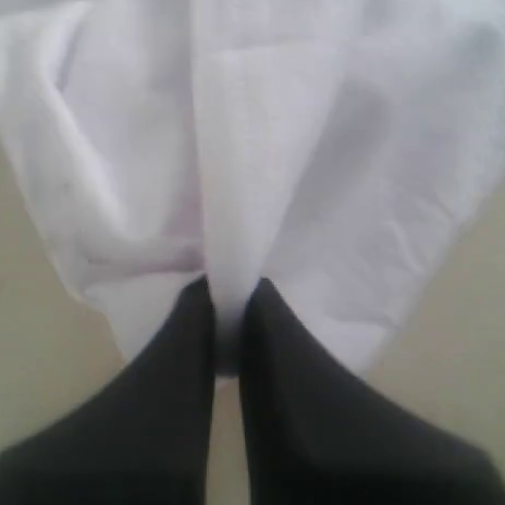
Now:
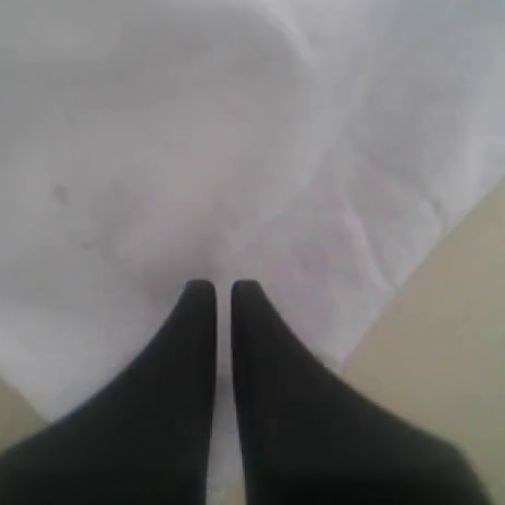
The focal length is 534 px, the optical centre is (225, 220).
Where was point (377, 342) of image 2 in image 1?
[423, 331]
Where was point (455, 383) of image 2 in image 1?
[483, 363]
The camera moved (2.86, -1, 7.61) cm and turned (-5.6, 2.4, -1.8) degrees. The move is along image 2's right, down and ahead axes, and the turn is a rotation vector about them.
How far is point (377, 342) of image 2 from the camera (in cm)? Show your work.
Match in image 1: (423, 331)
Lens distortion: small
With the camera's turn undone = (423, 331) rotated by (5.6, -2.4, 1.8) degrees = (392, 282)
Disparity in y = 282 − 342 = -60 px
Pixels from centre = 282 − 220 = 62 px
Depth = (focal length × move down − pixels from centre × move ahead) ÷ disparity = (534 × (-1) − 62 × 7.61) ÷ (-60) = (-534 − 471.82) ÷ (-60) = -1005.82 ÷ (-60) = 16.8 cm
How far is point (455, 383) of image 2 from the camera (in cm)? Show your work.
Match in image 1: (483, 363)
Lens distortion: small
With the camera's turn undone = (483, 363) rotated by (5.6, -2.4, 1.8) degrees = (447, 314)
Disparity in y = 314 − 383 = -69 px
Pixels from centre = 314 − 220 = 94 px
Depth = (focal length × move down − pixels from centre × move ahead) ÷ disparity = (534 × (-1) − 94 × 7.61) ÷ (-69) = (-534 − 715.34) ÷ (-69) = -1249.34 ÷ (-69) = 18.1 cm
